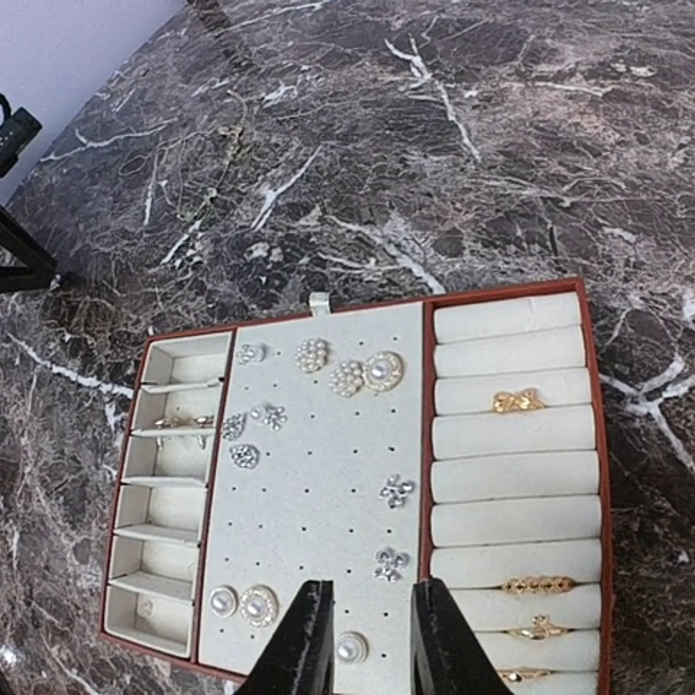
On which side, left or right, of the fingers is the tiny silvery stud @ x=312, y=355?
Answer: Left.
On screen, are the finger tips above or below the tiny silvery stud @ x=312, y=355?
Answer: Below.
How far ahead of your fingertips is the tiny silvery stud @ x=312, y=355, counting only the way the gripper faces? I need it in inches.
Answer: 4.5in.
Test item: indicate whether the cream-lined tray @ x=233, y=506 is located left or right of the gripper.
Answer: Left.
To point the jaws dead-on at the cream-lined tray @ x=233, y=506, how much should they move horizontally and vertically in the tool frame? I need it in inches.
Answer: Left 2.2in, down 1.9in.
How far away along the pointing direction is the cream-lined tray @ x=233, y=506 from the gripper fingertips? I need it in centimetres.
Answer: 7.8cm.
